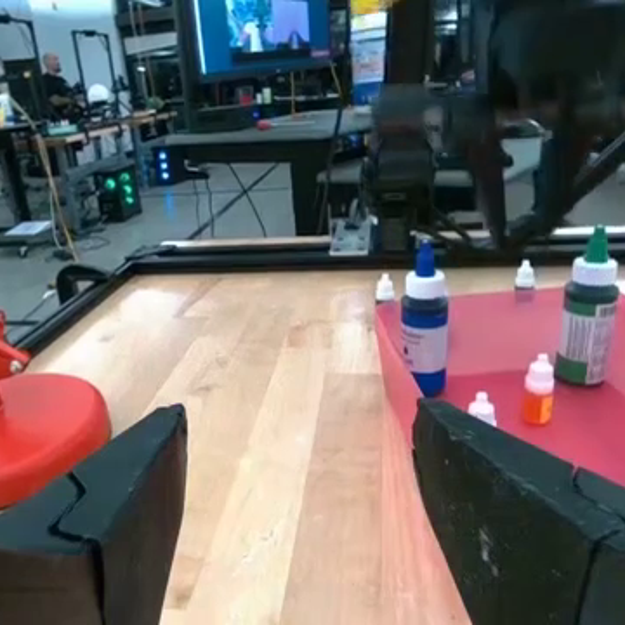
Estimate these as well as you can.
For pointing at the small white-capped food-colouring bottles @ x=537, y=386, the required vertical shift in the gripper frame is down.
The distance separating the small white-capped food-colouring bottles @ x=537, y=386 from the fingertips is 328 millimeters.
